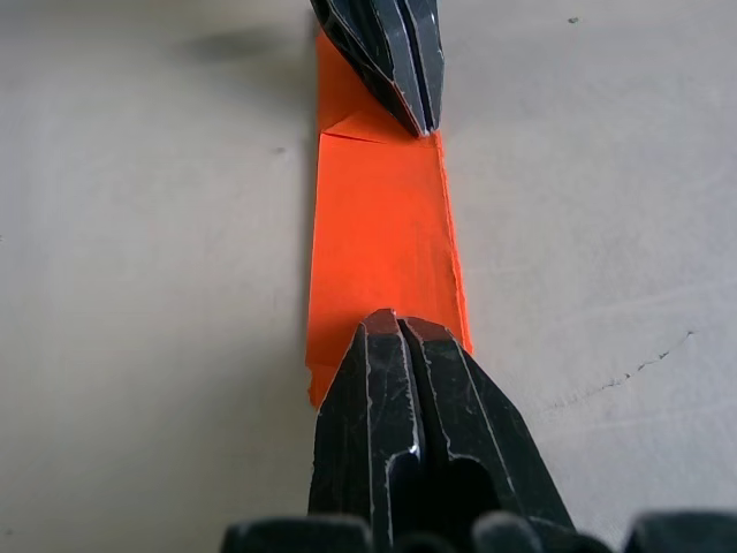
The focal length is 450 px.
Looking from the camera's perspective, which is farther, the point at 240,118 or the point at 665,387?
the point at 240,118

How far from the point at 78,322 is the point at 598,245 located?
5.31 inches

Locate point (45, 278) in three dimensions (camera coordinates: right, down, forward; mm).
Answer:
(-80, 1, 110)

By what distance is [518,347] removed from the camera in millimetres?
109

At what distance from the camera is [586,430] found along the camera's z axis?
0.101m

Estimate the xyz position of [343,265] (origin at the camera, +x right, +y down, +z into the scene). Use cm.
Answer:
(-0.6, -0.2, 11.5)

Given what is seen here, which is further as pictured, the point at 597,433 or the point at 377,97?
the point at 377,97

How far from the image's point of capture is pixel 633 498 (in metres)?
0.094

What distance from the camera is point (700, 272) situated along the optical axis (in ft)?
0.401

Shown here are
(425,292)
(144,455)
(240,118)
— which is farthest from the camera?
(240,118)

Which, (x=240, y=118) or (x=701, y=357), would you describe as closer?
(x=701, y=357)

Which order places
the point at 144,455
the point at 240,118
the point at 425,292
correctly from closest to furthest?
the point at 144,455
the point at 425,292
the point at 240,118

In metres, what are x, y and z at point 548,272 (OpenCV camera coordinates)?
(0.048, 0.000, 0.119)

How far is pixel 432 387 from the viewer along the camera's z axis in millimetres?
68

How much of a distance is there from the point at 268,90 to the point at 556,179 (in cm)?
9.4

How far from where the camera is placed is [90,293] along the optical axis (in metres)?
0.109

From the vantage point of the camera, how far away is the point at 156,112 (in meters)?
0.137

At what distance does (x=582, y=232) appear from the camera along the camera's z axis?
0.414ft

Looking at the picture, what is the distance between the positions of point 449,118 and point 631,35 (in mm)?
89

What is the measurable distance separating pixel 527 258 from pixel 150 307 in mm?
97

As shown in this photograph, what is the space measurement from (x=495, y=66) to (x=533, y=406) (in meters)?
0.117

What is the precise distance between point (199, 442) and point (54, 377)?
3.7 centimetres

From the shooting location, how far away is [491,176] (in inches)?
5.26
